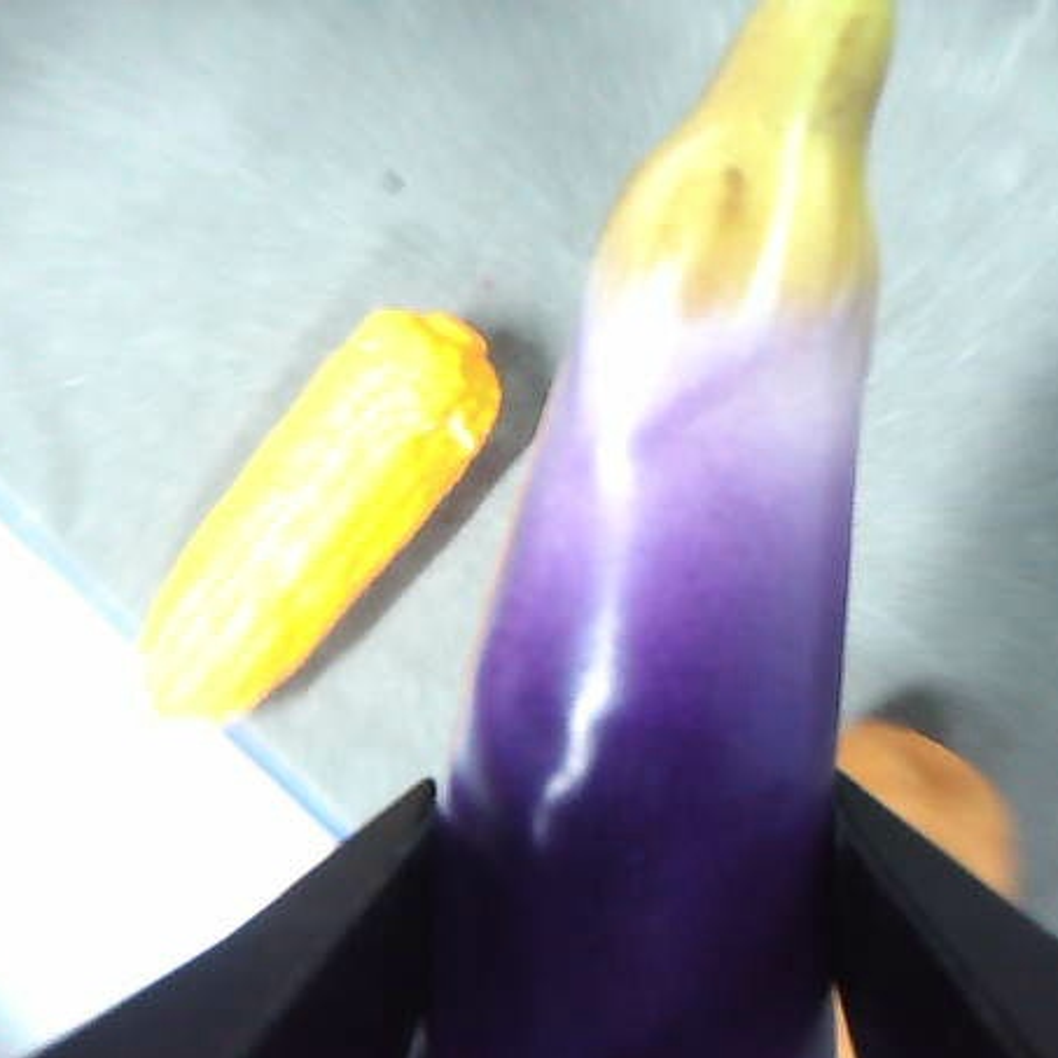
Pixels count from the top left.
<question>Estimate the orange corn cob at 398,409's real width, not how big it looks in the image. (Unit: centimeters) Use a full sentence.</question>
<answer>Width-wise, the orange corn cob at 398,409 comes in at 4.3 centimeters.</answer>
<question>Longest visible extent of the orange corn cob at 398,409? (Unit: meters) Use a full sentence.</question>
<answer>In the real world, the longest dimension of the orange corn cob at 398,409 is about 0.129 meters.</answer>
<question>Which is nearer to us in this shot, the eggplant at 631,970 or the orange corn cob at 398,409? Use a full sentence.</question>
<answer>Depth-wise, of the eggplant at 631,970 and the orange corn cob at 398,409, the nearer is the eggplant.</answer>
